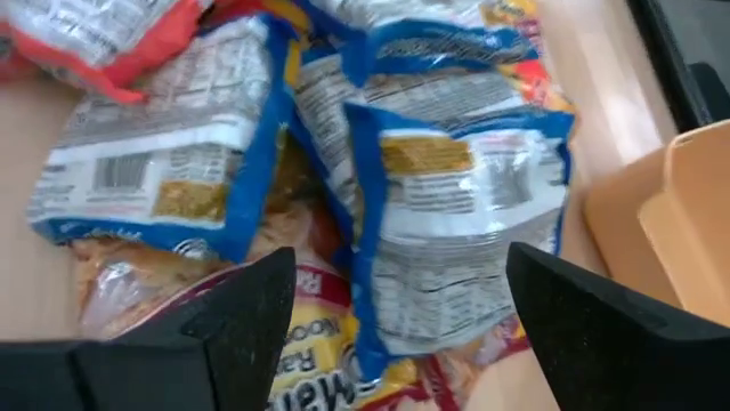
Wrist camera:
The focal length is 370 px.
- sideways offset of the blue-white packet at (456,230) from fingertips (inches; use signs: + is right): 1
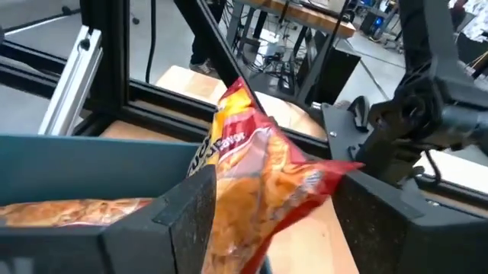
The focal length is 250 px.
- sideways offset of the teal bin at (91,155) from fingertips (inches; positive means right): -5
